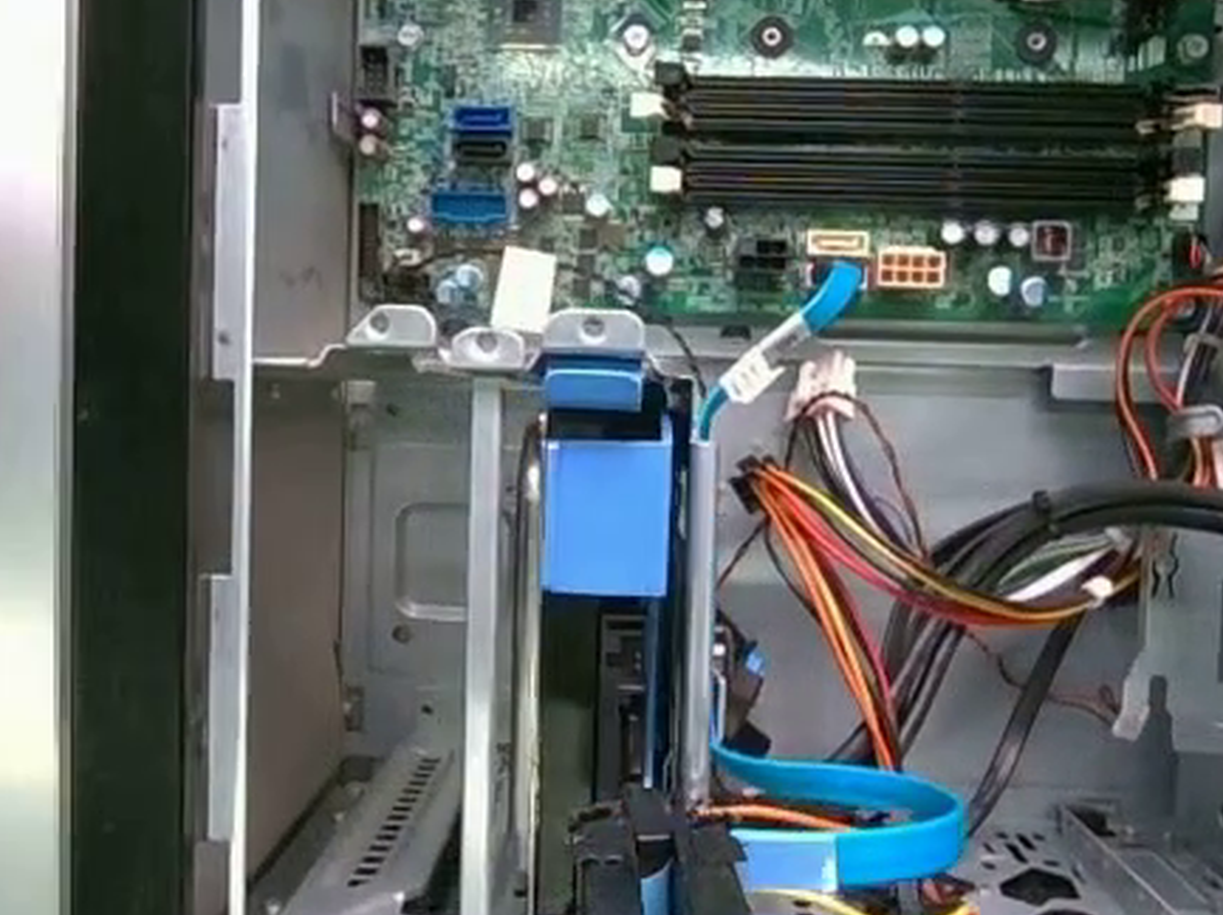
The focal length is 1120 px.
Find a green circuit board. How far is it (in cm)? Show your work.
Position in the image: (538, 9)
Opposite edges: (362, 27), (1212, 40)
Apparent span = √((1212 - 362)² + (40 - 27)²) = 850 px
True span ≈ 24.4 cm
Distance from the camera = focal length × true span / apparent span = 1120 × 24.4 / 850 = 32.2 cm
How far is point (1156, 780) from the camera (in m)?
0.334
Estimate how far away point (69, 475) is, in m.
0.180
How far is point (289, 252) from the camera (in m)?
0.285
